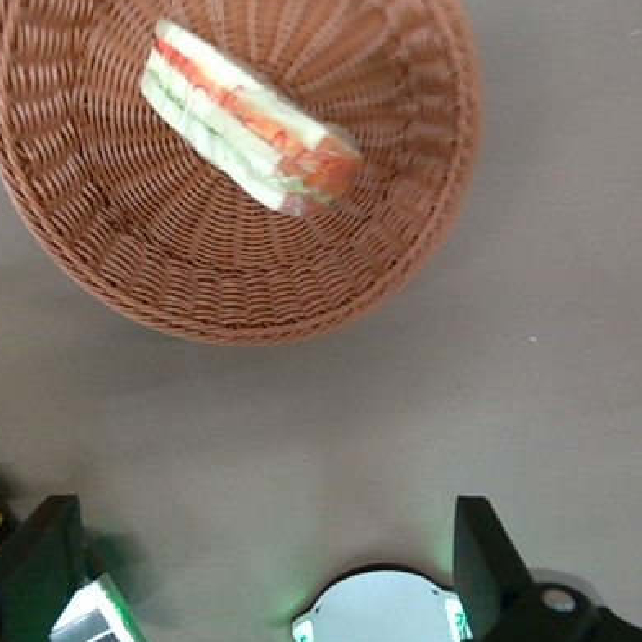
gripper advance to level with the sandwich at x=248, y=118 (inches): 7
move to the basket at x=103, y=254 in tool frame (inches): left: 5, then up: 2, then forward: 11
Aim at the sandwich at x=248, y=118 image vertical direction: up
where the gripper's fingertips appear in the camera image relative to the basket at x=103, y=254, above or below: below
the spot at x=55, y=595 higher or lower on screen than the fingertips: lower
